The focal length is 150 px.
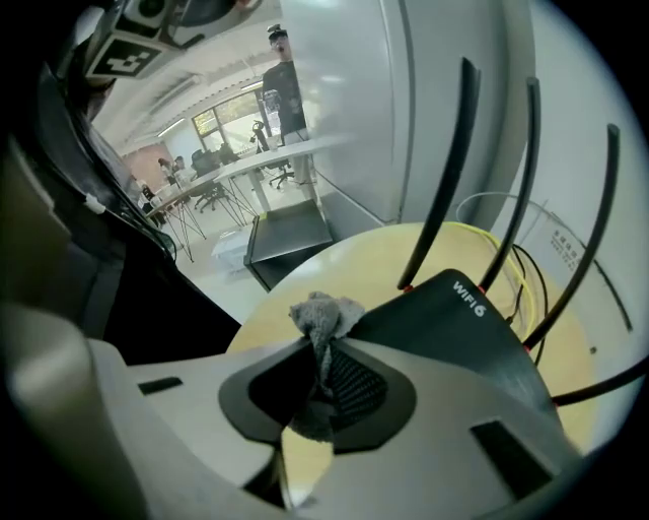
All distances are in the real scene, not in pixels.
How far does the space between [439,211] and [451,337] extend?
10.2 cm

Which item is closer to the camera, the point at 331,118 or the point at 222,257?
the point at 331,118

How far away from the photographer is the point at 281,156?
703mm

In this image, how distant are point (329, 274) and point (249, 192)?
8.784 feet

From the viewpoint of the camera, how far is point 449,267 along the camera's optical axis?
192mm

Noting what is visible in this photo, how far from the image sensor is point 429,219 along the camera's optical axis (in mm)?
106

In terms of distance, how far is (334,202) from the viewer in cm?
60.6

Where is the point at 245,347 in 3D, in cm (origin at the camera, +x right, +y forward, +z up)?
(-9.7, 16.2, -11.1)

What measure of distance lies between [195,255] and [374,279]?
2.182 m

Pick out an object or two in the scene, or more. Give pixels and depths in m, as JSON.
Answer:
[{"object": "black router", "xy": [457, 320], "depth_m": 0.104}, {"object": "small round wooden table", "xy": [351, 258], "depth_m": 0.234}, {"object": "grey cloth", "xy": [325, 318], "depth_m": 0.102}]

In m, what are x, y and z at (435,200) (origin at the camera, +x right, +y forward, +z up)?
(0.083, 0.096, 0.043)

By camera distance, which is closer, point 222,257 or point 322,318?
point 322,318

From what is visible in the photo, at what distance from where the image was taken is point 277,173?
2.595 meters

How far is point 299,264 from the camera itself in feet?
2.267

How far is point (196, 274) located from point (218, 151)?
223.6 cm

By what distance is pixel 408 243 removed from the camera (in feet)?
0.777

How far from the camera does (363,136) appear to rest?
26.4cm

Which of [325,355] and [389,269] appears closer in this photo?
[325,355]
